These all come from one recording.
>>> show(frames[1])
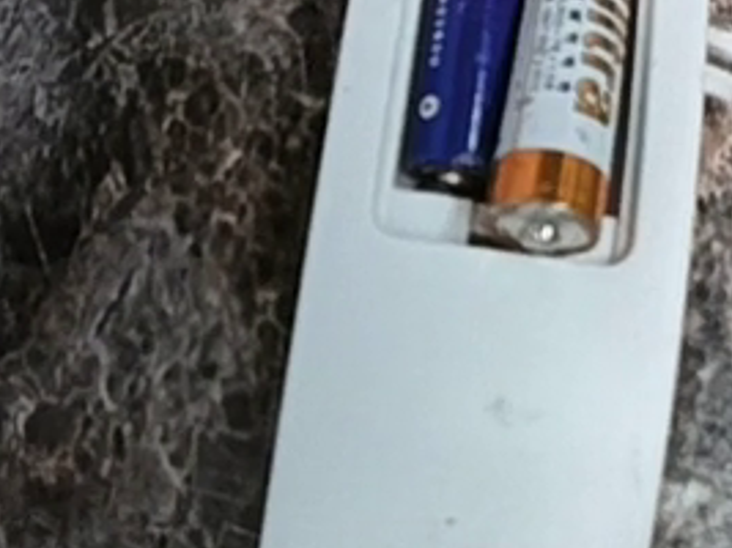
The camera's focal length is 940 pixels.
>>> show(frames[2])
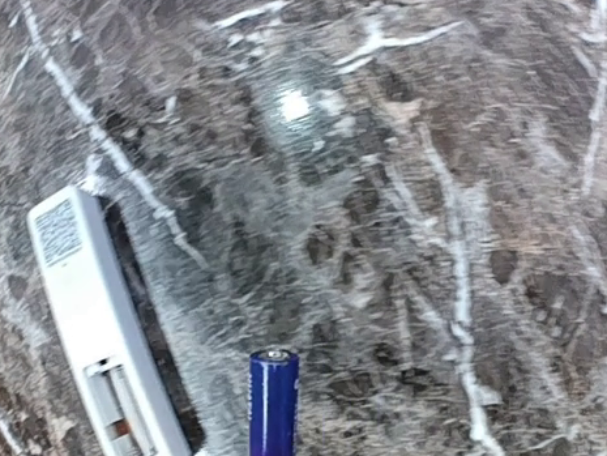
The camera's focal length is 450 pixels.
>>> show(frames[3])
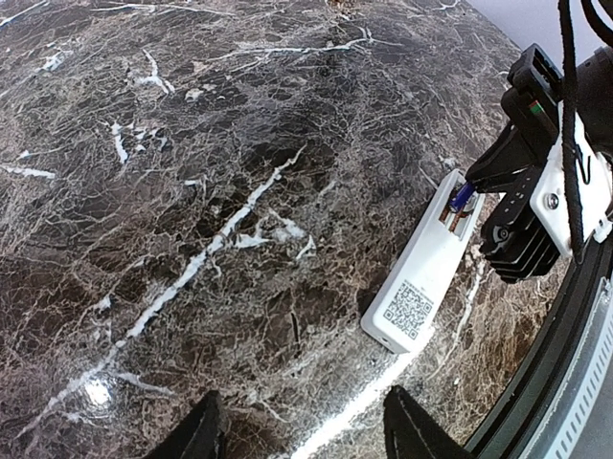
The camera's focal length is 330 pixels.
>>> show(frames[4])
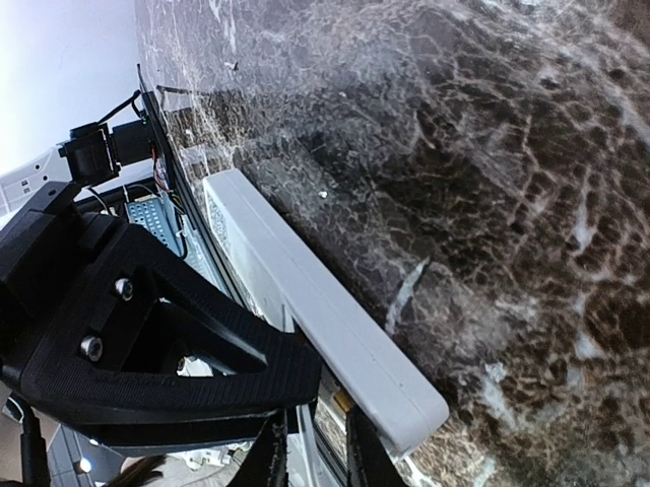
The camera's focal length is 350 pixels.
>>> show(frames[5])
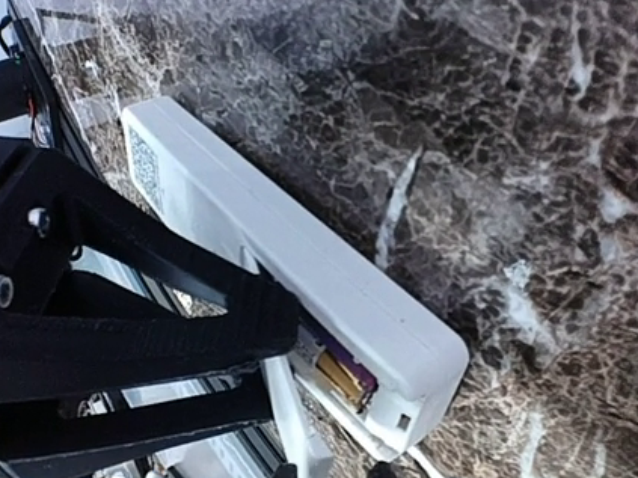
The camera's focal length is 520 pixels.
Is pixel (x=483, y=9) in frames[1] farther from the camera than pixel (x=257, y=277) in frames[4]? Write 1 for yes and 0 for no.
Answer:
0
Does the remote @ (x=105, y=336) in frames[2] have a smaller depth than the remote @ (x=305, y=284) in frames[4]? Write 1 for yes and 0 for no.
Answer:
0
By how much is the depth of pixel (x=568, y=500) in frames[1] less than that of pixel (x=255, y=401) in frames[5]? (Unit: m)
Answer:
0.049
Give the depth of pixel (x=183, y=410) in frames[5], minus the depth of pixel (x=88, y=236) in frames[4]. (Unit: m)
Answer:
0.026
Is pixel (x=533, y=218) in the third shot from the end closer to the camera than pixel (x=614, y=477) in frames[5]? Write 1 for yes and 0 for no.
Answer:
0
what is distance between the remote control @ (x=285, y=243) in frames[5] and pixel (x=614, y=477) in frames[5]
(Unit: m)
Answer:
0.093
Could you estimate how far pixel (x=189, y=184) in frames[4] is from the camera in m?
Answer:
0.338
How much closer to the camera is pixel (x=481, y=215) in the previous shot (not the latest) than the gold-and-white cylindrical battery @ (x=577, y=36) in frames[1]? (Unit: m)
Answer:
0.023
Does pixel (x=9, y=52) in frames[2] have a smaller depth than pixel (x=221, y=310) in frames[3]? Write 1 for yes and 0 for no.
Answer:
0
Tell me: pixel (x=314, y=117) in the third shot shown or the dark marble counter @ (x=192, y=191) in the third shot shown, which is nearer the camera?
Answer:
dark marble counter @ (x=192, y=191) in the third shot shown
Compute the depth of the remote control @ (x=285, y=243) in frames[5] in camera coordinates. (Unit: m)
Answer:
0.126
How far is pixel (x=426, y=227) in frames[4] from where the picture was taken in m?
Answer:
0.075
